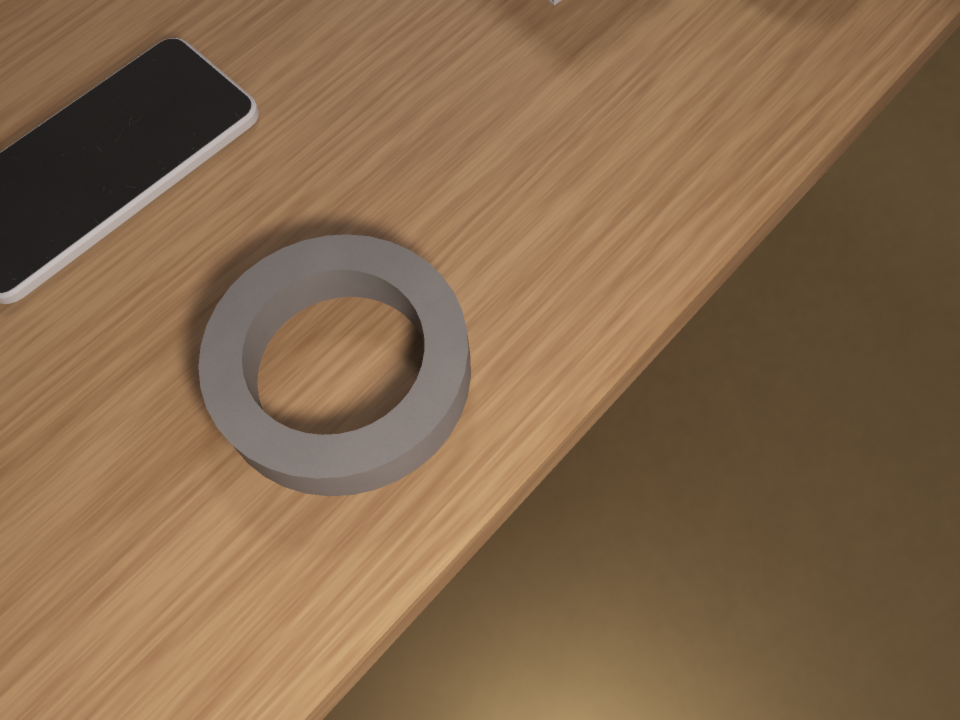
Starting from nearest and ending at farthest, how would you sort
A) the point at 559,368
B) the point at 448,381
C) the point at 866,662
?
the point at 448,381, the point at 559,368, the point at 866,662

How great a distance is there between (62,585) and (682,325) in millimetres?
290

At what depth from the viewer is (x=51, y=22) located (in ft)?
1.605

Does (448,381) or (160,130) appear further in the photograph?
(160,130)

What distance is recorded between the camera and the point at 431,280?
0.381m

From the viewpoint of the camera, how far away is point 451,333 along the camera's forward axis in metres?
0.370

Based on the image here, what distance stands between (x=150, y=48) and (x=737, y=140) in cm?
30.5

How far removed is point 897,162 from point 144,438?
1446 mm

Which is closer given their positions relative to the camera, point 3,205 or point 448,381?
point 448,381

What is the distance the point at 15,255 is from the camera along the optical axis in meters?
0.415

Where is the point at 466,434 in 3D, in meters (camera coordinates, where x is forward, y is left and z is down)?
(0.376, 0.006, 0.031)

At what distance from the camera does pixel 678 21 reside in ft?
1.542

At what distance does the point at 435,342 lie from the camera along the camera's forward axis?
0.368 metres

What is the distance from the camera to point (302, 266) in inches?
15.22

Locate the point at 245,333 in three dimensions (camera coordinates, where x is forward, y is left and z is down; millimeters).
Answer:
(374, 98, -11)

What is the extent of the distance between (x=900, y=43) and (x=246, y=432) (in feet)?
1.237

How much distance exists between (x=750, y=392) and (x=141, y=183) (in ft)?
3.522

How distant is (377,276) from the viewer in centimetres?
38.3

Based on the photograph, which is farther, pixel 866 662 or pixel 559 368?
pixel 866 662

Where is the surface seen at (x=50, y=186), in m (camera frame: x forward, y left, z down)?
(0.431, 0.208, -0.084)

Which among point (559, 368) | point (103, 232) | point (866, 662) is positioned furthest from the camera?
point (866, 662)

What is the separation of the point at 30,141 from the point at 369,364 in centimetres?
21.3

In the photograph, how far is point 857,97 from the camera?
443 mm
